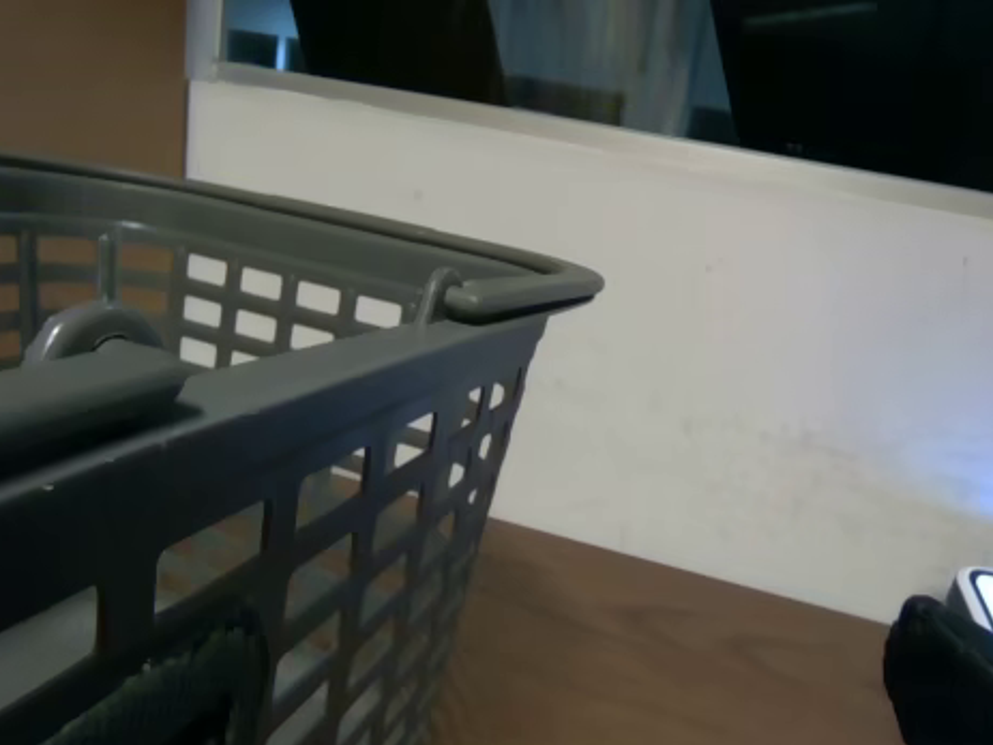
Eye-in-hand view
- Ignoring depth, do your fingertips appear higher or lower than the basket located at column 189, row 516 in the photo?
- Lower.
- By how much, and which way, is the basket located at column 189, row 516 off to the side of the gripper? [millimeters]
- Left 48 mm.
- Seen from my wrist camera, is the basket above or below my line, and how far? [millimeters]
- Up 18 mm.
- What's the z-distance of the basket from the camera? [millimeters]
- About 89 mm.
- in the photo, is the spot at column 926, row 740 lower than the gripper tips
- Yes.
